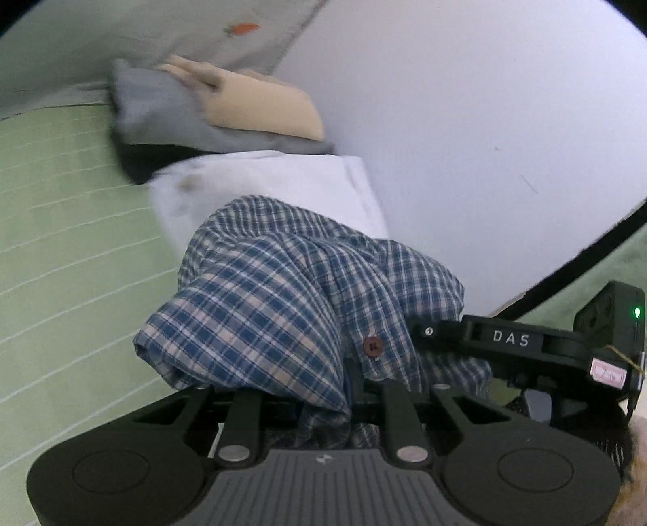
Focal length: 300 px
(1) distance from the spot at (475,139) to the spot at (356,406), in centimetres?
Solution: 44.4 centimetres.
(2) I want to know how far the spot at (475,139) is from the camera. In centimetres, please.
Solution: 37.6 centimetres.
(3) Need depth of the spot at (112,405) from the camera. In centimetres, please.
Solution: 19.9 centimetres.
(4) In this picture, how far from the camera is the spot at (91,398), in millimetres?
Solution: 189 millimetres.
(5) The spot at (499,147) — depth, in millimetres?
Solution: 358 millimetres.
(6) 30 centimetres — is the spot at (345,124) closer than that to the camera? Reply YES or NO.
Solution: NO.
